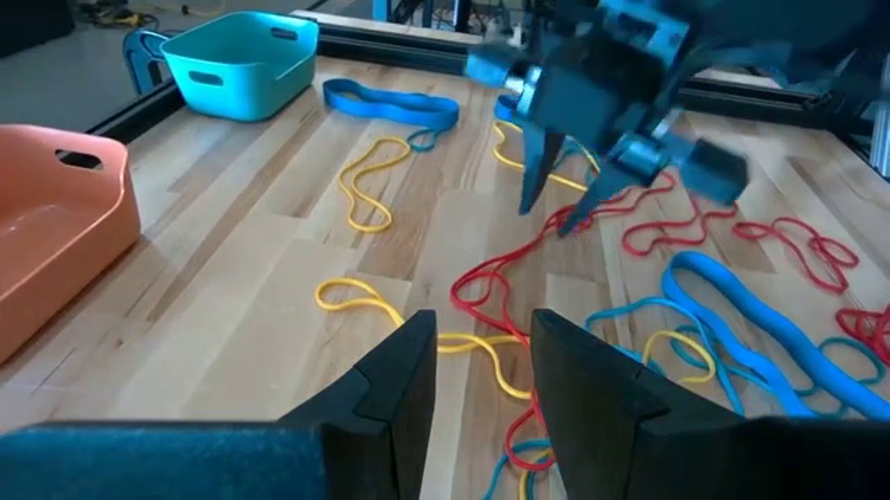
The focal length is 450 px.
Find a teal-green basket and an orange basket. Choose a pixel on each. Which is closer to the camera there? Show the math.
Teal-green basket: pixel (220, 81), depth ≈ 39.9 cm
Orange basket: pixel (70, 213), depth ≈ 30.4 cm
Depths: 30.4 < 39.9
Closer: orange basket
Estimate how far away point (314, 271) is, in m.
0.295
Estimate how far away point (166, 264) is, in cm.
28.7
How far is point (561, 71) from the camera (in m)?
0.207
